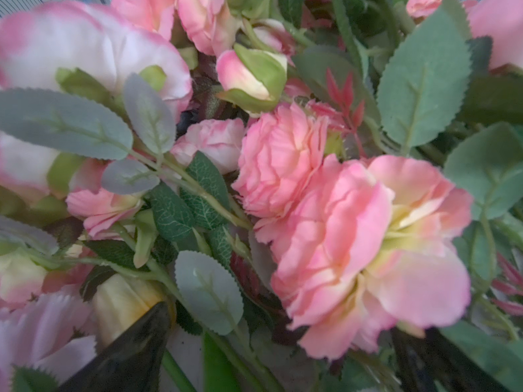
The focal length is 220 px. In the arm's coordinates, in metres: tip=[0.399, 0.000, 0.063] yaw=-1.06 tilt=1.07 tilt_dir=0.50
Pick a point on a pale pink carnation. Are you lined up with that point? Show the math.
Pale pink carnation: at (285, 140)
Going straight down, the gripper lands at: (279, 313)
Gap right in the image ≈ 0.003 m
Gap up in the image ≈ 0.053 m
Image right, in the arm's axes = (cos(yaw), sin(yaw)) = (cos(-1.06), sin(-1.06)) = (0.489, -0.872)
Image up, in the arm's axes = (-sin(yaw), cos(yaw)) = (0.872, 0.489)
Move = gap right · image right + gap up · image up = 0.003 · (0.489, -0.872) + 0.053 · (0.872, 0.489) = (0.048, 0.023) m
Goal = tip + move = (0.399, 0.000) + (0.048, 0.023) = (0.447, 0.023) m
Length of the move = √(0.048² + 0.023²) = 0.053 m
Lined up (within 0.02 m)? 0.053 ≥ 0.02, so no
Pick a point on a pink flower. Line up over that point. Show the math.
Pink flower: at (214, 137)
Going straight down, the gripper lands at: (279, 313)
Gap right in the image ≈ -0.034 m
Gap up in the image ≈ 0.075 m
Image right, in the arm's axes = (cos(yaw), sin(yaw)) = (cos(-1.06), sin(-1.06)) = (0.489, -0.872)
Image up, in the arm's axes = (-sin(yaw), cos(yaw)) = (0.872, 0.489)
Move = gap right · image right + gap up · image up = -0.034 · (0.489, -0.872) + 0.075 · (0.872, 0.489) = (0.049, 0.066) m
Goal = tip + move = (0.399, 0.000) + (0.049, 0.066) = (0.448, 0.066) m
Length of the move = √(0.049² + 0.066²) = 0.082 m
Already lined up (within 0.02 m)? 0.082 ≥ 0.02, so no
